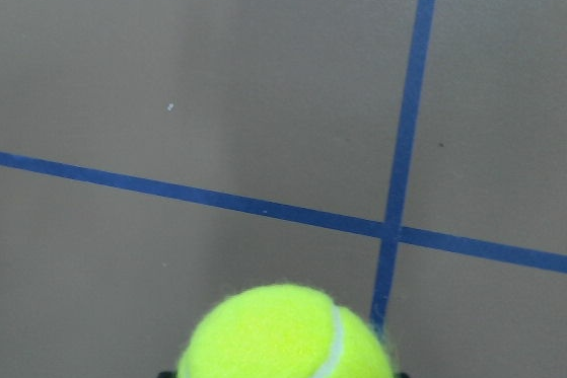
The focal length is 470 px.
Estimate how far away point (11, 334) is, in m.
0.348
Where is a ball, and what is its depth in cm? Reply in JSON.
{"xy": [277, 331], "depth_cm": 13.5}
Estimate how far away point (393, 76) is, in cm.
28.9
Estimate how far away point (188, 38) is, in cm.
32.1
